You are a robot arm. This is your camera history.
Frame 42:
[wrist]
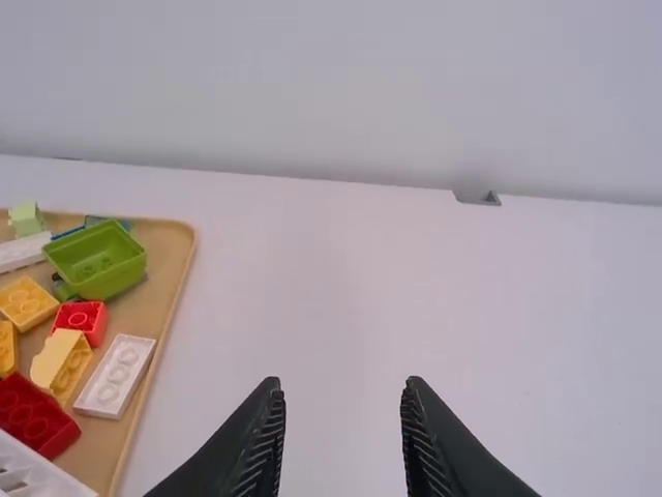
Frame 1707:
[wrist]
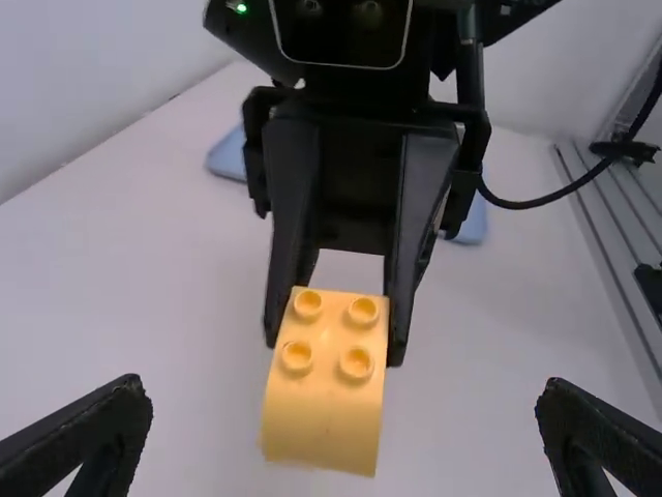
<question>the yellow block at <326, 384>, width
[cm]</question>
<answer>3.0cm.</answer>
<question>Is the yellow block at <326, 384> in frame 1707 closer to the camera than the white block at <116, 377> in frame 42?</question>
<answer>Yes.</answer>
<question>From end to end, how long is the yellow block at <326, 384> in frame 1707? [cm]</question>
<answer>4.7cm.</answer>
